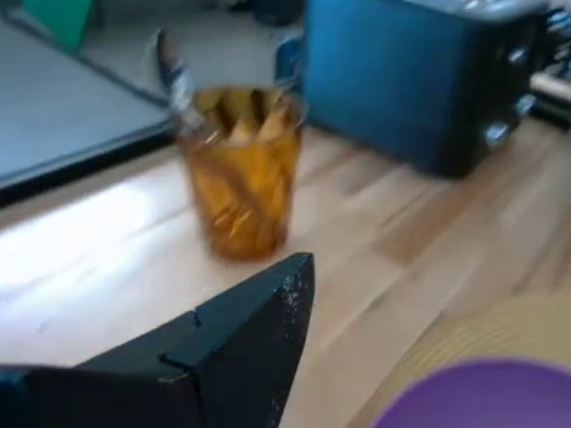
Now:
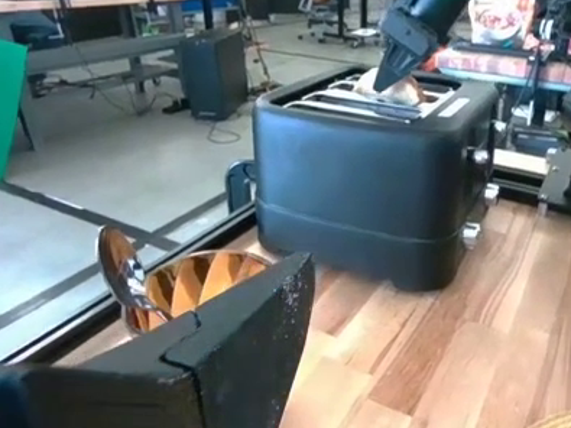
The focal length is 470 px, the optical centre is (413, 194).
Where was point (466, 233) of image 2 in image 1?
[489, 134]
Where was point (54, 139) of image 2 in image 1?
[124, 20]
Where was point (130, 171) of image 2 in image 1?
[191, 61]
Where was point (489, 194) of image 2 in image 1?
[522, 106]
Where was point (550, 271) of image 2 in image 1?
[565, 184]
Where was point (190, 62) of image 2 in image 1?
out of view
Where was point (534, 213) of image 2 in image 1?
[564, 134]
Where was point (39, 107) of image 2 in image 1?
out of view
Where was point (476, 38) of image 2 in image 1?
out of view
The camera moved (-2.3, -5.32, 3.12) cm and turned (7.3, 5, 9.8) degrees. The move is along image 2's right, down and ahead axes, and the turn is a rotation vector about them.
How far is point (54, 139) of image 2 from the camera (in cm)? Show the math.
Same point in image 1: (124, 20)
Lens distortion: too large to triangulate
Estimated depth ≈ 300.3 cm
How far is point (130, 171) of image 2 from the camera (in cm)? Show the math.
Same point in image 1: (191, 61)
Lens distortion: small
Corrected for the turn = (191, 61) rotated by (-7.3, -5, -9.8) degrees = (129, 163)
Disparity in y = 163 - 171 = -8 px, too small to triangulate
Estimated depth ≈ 263.7 cm
